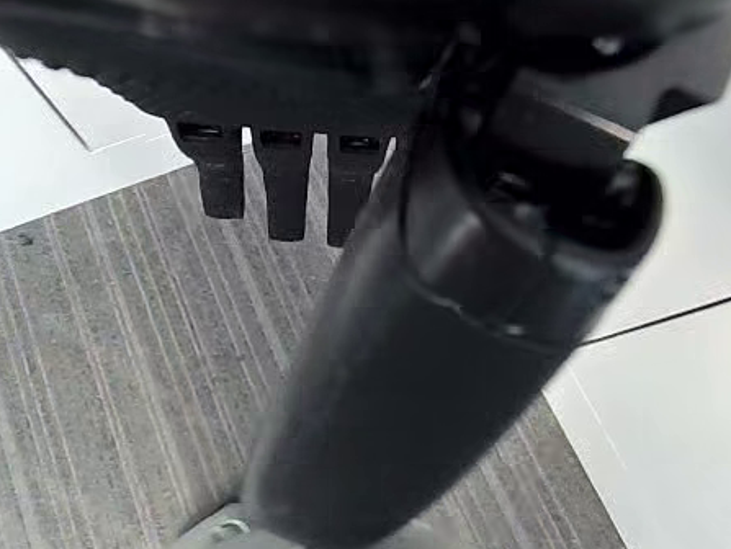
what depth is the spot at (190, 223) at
Looks like 667 mm.
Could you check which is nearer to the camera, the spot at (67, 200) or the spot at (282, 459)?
Pretty sure it's the spot at (282, 459).
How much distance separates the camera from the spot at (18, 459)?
That's 572 mm.
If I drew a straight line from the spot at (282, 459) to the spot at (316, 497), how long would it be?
approx 9 mm
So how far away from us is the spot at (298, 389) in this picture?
The spot at (298, 389) sits about 80 mm away.
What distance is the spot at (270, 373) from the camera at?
About 622 mm from the camera.
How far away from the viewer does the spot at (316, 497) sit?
Close to 90 mm.
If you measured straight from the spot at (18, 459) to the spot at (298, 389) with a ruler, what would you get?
I get 658 mm.
